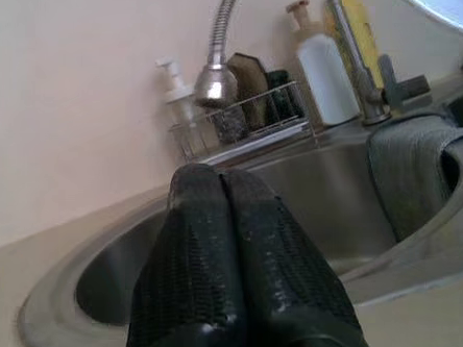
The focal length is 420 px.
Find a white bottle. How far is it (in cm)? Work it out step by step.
Position in the image: (318, 53)
Edge pixels: (298, 2), (344, 121)
Size in the image = √((344 - 298)² + (121 - 2)²) = 128 px
Actual size ≈ 17.9 cm
Distance from the camera = focal length × actual size / size in the image = 420 × 17.9 / 128 = 58.7 cm
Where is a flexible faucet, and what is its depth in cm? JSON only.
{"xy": [216, 90], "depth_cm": 41.2}
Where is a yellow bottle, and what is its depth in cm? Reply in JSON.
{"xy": [369, 45], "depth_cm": 59.7}
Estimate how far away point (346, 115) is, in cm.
59.3
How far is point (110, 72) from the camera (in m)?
0.667
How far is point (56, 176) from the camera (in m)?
0.692
